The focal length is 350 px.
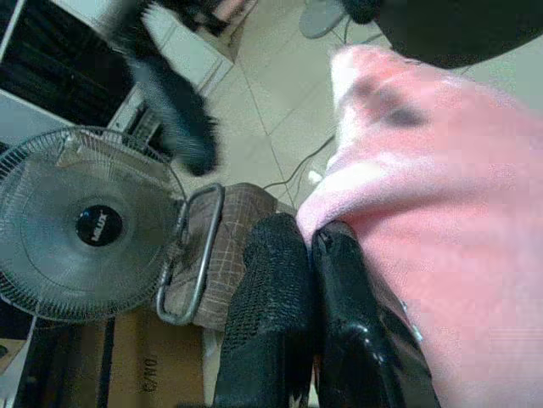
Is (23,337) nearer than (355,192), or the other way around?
(355,192)

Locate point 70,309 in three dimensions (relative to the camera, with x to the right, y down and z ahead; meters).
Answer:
(-0.463, 0.240, 0.784)

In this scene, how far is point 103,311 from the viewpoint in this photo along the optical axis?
0.83 metres

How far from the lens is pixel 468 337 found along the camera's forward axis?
8.9cm

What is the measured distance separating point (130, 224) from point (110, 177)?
127mm

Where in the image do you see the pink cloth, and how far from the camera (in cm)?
(441, 221), 9.9 cm

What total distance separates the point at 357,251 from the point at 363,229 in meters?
0.02

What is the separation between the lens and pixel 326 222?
0.08 metres

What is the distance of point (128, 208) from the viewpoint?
32.46 inches

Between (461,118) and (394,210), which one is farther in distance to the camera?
(461,118)

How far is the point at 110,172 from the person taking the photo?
835mm

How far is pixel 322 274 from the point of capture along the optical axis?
6.8cm

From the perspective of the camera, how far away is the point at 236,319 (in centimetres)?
6.2

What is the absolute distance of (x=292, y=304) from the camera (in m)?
0.06

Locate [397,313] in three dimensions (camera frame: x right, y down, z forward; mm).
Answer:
(23, 20, 63)

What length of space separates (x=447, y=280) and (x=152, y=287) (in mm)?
930

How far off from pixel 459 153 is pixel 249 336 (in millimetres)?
90

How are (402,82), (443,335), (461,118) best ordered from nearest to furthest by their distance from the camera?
(443,335) < (461,118) < (402,82)
